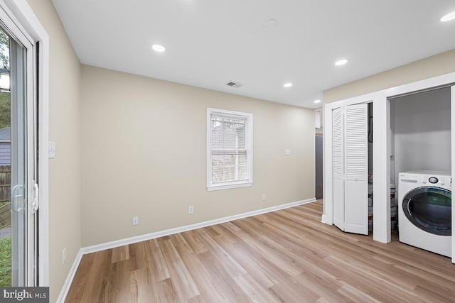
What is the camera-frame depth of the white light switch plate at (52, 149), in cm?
144.0
